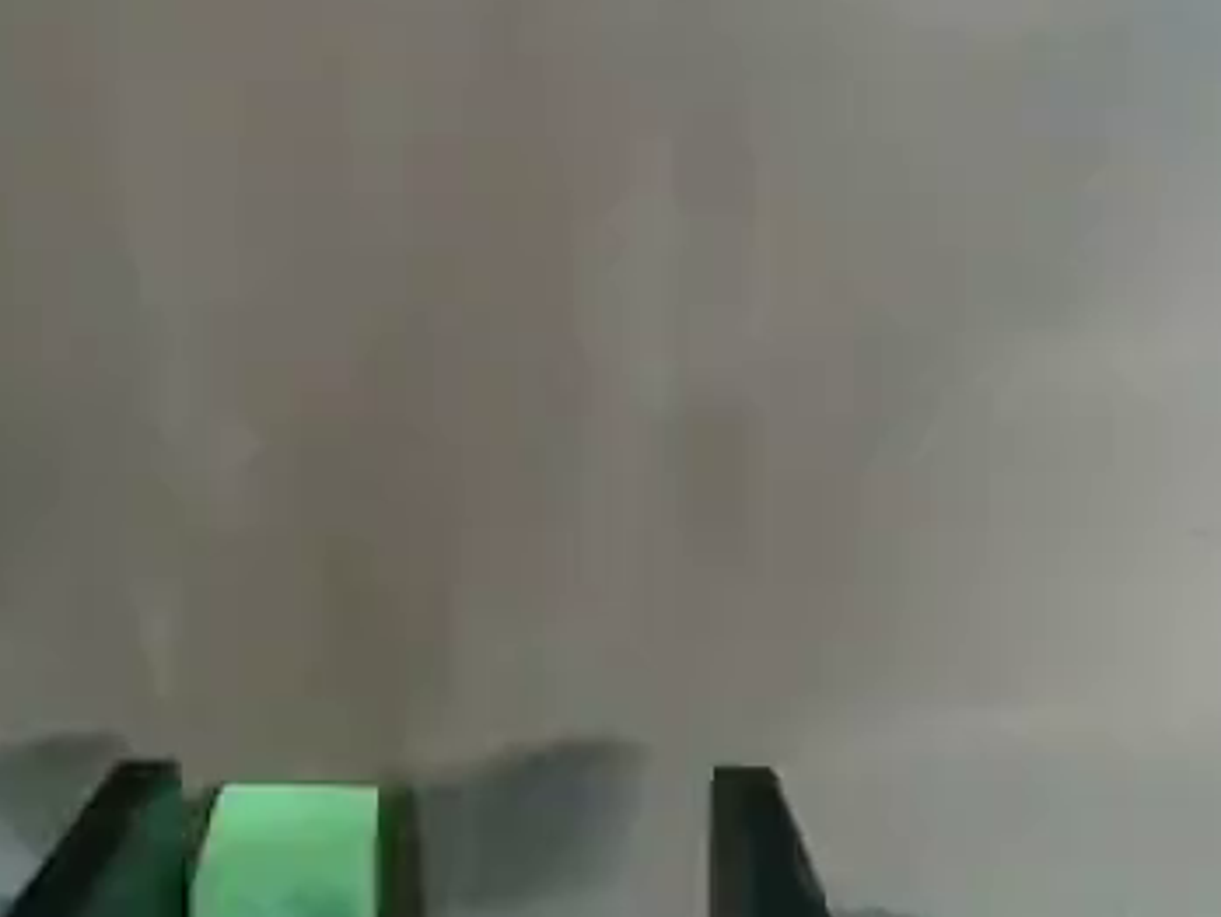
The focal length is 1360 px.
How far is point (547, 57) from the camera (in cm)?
14.1
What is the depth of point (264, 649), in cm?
16.3
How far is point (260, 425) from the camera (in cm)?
15.4
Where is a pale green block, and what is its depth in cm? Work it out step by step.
Pixel: (288, 859)
Opposite edges: (194, 908), (376, 908)
Apparent size = 376 − 194 = 182 px
True size ≈ 1.9 cm
Depth = focal length × true size ÷ apparent size = 1360 × 1.9 ÷ 182 = 14.2 cm
